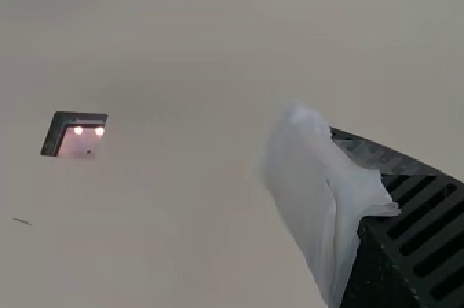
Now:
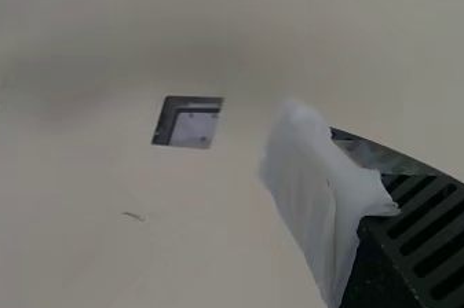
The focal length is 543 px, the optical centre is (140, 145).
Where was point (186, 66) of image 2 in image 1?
[76, 86]
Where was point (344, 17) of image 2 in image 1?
[214, 49]
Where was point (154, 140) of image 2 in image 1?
[43, 152]
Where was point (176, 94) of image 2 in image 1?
[65, 110]
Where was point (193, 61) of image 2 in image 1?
[82, 81]
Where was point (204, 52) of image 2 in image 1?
[93, 74]
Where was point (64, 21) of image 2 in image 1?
out of view
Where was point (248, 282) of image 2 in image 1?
[125, 279]
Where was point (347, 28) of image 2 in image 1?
[216, 59]
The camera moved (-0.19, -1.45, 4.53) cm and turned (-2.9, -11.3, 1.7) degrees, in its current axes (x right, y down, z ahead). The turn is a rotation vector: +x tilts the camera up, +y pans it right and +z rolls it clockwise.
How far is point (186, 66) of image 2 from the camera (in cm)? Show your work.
In image 1: (76, 86)
Lens distortion: small
Corrected for the turn = (76, 86) rotated by (2.9, 11.3, -1.7) degrees = (181, 59)
Shift in y = 59 - 66 = -7 px, too small to triangulate
Depth by eye ≈ 52.7 cm
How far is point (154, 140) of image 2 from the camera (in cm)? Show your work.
In image 1: (43, 152)
Lens distortion: small
Corrected for the turn = (43, 152) rotated by (2.9, 11.3, -1.7) degrees = (151, 126)
Shift in y = 126 - 140 = -14 px
Pixels from centre = 126 - 145 = -19 px
Depth = (focal length · move down - pixels from centre · move ahead) / shift = (543 · (-1.45) - (-19) · 4.53) / (-14) = (-787.35 - (-86.07)) / (-14) = -701.28 / (-14) = 50.1 cm
